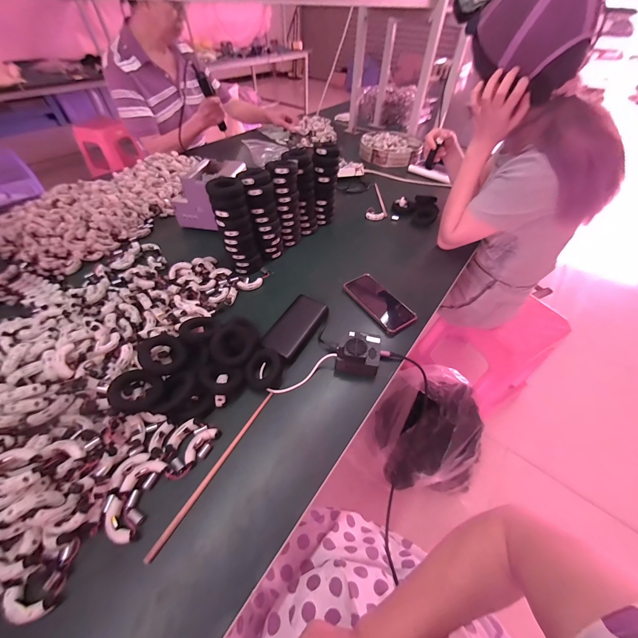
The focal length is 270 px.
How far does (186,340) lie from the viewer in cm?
46.0

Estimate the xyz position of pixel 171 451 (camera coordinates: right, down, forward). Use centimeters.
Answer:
(-21.5, 19.3, 39.5)

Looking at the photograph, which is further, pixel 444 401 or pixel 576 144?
pixel 444 401

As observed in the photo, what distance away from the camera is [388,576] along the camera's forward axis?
0.396m

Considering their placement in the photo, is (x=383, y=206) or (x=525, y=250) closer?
(x=525, y=250)

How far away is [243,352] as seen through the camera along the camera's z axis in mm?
476

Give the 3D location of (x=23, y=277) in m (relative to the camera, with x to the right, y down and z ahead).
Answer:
(-0.679, -0.095, 0.624)

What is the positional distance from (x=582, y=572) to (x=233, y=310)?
5.030 ft

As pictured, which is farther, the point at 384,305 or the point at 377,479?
the point at 377,479

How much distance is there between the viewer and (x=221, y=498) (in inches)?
14.77

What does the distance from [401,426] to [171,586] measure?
2.722 feet

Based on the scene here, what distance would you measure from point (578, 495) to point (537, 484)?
0.141 meters

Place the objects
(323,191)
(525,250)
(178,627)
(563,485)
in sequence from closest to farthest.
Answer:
(178,627) < (525,250) < (323,191) < (563,485)

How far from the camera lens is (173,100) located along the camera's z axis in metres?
1.168

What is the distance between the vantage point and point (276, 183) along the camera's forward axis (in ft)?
1.996

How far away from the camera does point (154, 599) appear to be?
12.50 inches

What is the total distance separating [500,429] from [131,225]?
5.253 ft

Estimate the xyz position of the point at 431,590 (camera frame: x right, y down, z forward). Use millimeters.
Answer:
(112, 269, 269)

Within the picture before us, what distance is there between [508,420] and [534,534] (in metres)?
0.425

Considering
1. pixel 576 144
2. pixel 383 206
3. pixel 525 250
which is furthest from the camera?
pixel 383 206

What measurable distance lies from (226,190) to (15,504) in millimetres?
546

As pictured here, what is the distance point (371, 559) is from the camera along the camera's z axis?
420 millimetres

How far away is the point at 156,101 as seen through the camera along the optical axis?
1.098m
